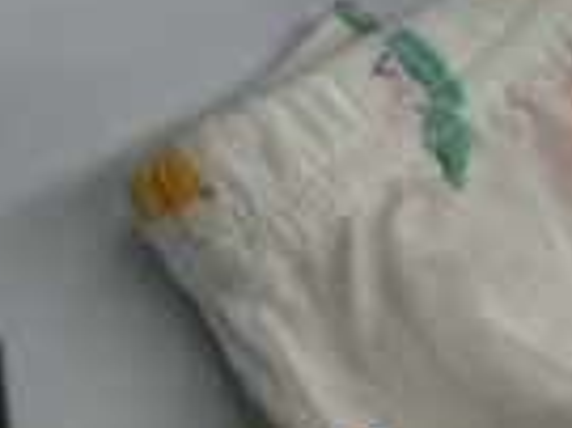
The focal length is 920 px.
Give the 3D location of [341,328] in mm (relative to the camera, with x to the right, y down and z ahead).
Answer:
(6, 13, 100)

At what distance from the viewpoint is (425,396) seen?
0.098 m

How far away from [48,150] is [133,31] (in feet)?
0.112

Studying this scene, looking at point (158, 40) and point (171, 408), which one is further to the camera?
point (158, 40)

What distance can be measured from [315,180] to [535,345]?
35mm

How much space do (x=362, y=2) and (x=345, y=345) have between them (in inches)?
4.81

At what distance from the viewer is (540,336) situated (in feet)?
0.366

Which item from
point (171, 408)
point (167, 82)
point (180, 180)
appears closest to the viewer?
point (180, 180)

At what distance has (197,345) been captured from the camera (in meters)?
0.133

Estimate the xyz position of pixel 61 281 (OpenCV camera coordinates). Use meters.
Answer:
(-0.031, 0.010, 0.130)

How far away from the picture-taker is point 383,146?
0.106m

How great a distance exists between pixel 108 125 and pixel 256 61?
3.7cm

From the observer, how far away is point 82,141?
0.148 m

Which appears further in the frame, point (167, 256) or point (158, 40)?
point (158, 40)

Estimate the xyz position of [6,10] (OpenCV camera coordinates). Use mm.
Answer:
(-46, -33, 159)

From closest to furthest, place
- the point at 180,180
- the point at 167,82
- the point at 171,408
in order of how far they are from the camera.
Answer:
1. the point at 180,180
2. the point at 171,408
3. the point at 167,82

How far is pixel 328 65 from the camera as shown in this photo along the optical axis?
0.115m

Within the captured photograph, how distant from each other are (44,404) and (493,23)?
8.7cm

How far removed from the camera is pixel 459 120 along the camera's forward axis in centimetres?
12.3

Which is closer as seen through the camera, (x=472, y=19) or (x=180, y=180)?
(x=180, y=180)

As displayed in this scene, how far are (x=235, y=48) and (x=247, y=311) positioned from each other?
0.089m

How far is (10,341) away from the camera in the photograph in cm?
12.2

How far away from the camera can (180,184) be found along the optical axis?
0.101 m
